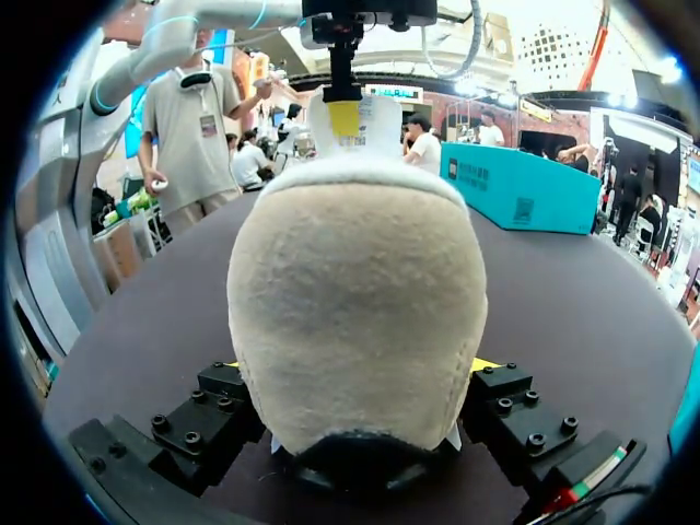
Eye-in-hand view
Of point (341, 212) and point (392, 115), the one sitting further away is point (392, 115).
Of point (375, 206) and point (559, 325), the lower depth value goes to point (375, 206).
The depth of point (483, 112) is 414.2 cm.
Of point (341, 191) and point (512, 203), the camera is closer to point (341, 191).
